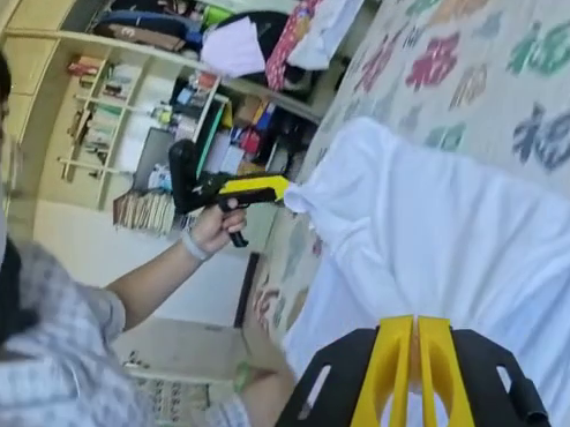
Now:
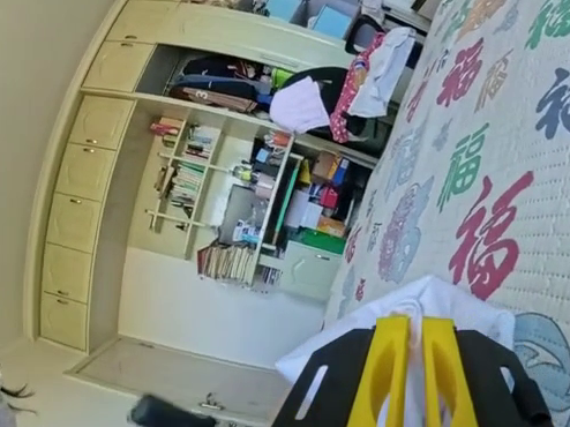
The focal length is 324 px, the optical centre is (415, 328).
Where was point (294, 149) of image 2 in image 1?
[220, 91]
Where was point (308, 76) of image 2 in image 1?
[246, 18]
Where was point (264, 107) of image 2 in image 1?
[193, 47]
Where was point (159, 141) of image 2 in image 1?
[76, 82]
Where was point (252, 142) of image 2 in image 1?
[173, 82]
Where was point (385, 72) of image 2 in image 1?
[334, 24]
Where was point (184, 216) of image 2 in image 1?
[97, 162]
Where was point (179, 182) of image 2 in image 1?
[94, 126]
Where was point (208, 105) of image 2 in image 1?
[133, 43]
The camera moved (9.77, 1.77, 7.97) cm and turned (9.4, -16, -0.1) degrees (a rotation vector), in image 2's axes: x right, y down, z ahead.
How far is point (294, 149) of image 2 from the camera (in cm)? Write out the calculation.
Match in image 1: (220, 91)
Lens distortion: too large to triangulate
Depth ≈ 217.6 cm
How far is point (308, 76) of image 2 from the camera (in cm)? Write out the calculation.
Match in image 1: (246, 18)
Lens distortion: too large to triangulate
Depth ≈ 148.0 cm
